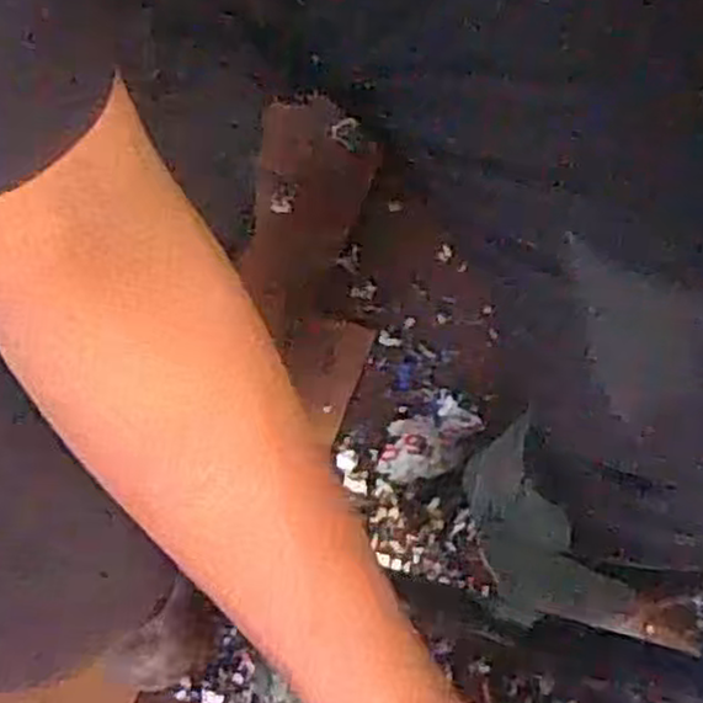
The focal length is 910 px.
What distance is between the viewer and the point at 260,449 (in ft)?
1.107

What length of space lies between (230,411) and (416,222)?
2.162ft

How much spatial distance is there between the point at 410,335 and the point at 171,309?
0.633m

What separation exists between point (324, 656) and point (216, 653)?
0.523 m

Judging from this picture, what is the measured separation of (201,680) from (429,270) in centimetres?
45.7

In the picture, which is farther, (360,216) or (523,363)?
(360,216)

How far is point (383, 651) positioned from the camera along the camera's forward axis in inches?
14.14

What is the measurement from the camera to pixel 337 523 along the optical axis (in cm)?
36.4

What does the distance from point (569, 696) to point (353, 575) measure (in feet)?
0.672

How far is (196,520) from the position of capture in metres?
0.323

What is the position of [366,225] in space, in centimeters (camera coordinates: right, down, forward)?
(1.5, -13.4, 97.4)

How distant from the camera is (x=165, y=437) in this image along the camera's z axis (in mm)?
313

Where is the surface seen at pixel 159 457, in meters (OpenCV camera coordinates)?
(-0.067, 0.037, 0.313)

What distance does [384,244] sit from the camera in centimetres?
96.8

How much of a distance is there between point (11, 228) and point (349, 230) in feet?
2.307

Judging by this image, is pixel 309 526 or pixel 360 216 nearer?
pixel 309 526

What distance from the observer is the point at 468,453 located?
34.60 inches

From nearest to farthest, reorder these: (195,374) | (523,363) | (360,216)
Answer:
(195,374) < (523,363) < (360,216)

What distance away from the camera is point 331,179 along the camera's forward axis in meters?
0.989

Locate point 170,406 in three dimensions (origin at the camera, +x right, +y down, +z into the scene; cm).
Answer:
(-6.3, 1.9, 31.3)

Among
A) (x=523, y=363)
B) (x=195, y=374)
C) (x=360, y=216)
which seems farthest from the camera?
(x=360, y=216)

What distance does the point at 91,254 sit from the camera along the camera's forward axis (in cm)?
29.3
